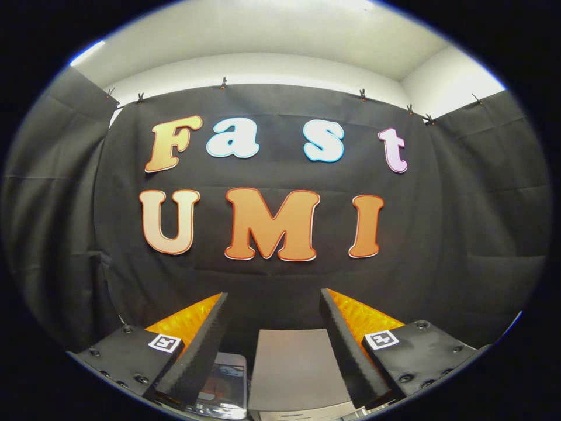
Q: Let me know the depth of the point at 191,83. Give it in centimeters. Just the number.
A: 77.9
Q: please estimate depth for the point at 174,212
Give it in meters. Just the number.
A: 0.705
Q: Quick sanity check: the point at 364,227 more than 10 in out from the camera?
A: yes
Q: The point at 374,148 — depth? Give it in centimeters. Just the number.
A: 79.4
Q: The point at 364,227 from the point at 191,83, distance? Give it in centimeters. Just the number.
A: 131.9
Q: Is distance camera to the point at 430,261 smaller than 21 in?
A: no
